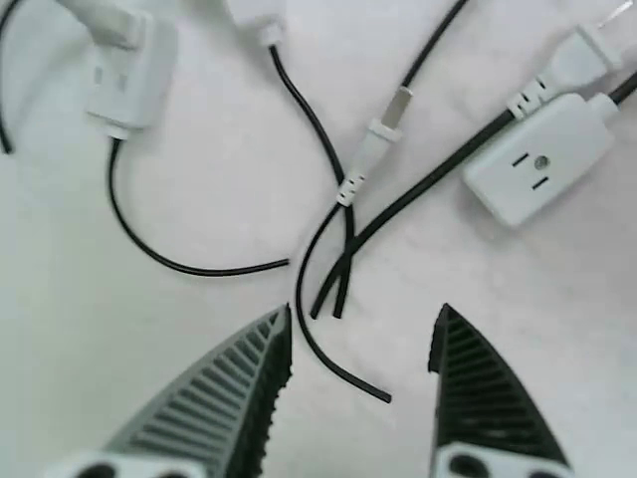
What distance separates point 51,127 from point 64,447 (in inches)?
7.53

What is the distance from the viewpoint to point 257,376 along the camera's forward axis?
99 millimetres

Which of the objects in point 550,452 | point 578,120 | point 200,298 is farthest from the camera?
point 200,298

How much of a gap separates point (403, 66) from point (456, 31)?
0.024 meters

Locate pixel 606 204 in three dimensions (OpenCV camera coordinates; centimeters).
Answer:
(11.9, -1.4, 18.8)

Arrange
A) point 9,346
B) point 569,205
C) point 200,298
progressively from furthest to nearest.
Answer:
point 9,346, point 200,298, point 569,205

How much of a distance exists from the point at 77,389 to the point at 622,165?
0.983 ft

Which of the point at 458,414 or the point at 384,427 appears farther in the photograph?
the point at 384,427

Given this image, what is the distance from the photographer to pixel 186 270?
0.225 meters

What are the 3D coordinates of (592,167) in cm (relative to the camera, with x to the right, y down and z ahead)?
(11.2, -2.9, 18.6)

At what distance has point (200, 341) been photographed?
0.239 m

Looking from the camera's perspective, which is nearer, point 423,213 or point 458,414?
point 458,414

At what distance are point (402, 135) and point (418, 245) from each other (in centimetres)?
5.0

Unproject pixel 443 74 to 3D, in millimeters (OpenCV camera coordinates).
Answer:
(51, -68, 187)

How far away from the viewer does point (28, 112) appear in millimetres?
226

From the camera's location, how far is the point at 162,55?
0.201m

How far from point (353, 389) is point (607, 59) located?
7.06 inches

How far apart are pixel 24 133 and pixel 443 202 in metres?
0.211

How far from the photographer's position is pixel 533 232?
19.6 cm

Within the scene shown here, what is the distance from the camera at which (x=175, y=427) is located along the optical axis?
0.085 meters

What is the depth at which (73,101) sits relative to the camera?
0.220 metres

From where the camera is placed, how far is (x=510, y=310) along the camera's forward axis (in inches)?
8.11

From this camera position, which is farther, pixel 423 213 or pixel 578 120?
pixel 423 213
